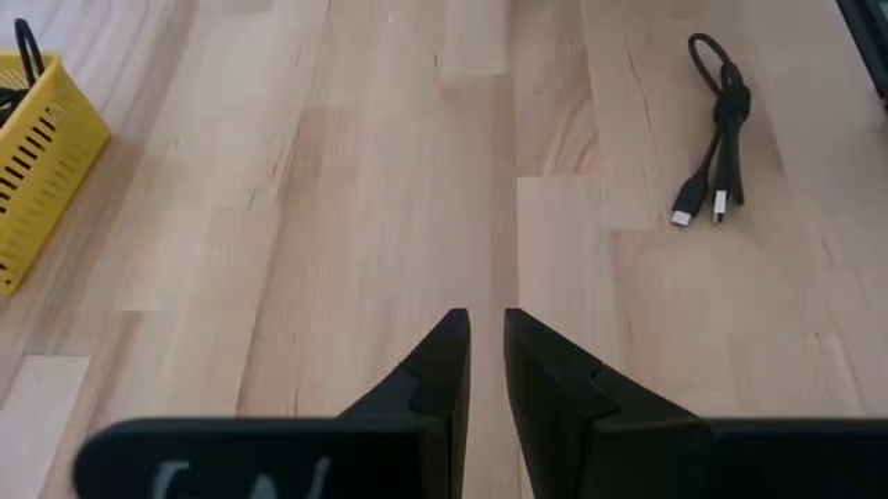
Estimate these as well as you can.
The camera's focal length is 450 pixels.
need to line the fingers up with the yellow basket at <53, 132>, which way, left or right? Easy: left.
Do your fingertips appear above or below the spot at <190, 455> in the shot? The fingertips appear above the spot at <190, 455> in the shot.
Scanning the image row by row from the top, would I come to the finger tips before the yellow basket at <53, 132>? No.
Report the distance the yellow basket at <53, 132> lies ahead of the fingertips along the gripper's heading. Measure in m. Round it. The yellow basket at <53, 132>: 0.18 m.
